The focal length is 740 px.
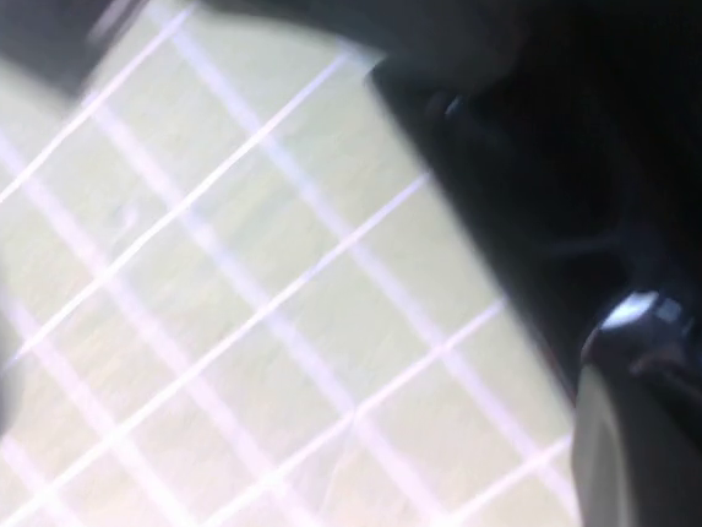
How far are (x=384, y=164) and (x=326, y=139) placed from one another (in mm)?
22

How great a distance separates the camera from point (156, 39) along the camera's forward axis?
273 mm

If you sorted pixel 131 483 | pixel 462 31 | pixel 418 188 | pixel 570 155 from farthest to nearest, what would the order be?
pixel 131 483 > pixel 418 188 > pixel 570 155 > pixel 462 31

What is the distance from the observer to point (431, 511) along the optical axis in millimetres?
258

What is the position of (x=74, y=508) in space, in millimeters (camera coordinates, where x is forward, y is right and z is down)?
(292, -109, 96)

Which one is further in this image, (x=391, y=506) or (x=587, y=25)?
(x=391, y=506)

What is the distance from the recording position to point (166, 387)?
27.8 cm

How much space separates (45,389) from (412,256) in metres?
0.15

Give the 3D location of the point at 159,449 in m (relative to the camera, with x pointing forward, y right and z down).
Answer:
(0.281, -0.072, 0.070)

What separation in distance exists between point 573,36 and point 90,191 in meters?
0.18

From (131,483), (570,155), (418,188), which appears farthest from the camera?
(131,483)

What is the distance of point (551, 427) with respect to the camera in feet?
0.81

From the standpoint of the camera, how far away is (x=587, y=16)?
21.7cm

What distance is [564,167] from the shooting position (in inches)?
8.30

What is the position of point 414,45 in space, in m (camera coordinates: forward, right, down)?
(0.176, 0.015, -0.051)

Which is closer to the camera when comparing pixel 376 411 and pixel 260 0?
pixel 260 0

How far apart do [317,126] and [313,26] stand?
0.07 metres

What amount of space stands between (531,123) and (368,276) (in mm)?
77

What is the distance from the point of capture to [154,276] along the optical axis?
0.28 m

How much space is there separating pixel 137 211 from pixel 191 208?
0.87 inches

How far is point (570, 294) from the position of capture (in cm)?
21.2

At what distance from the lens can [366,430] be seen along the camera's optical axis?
26.0cm

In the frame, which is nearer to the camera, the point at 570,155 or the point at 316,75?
the point at 570,155
